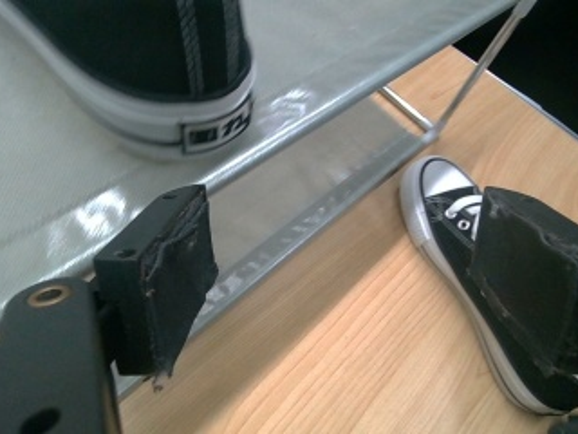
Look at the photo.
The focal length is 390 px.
[INFO] range to the spot at [197, 384] (cm): 30.3
[INFO] the spot at [492, 239]-the spot at [37, 320] closer to camera: spot at [37, 320]
[INFO] depth to the spot at [369, 120] (cm): 45.5
[INFO] point-to-point distance the spot at [484, 103]–the spot at [37, 320] (cm): 55.6
[INFO] closer to camera (the spot at [477, 362] vs the spot at [484, 103]): spot at [477, 362]
[INFO] straight-line distance the spot at [369, 120] to the spot at [477, 362] (cm): 28.1
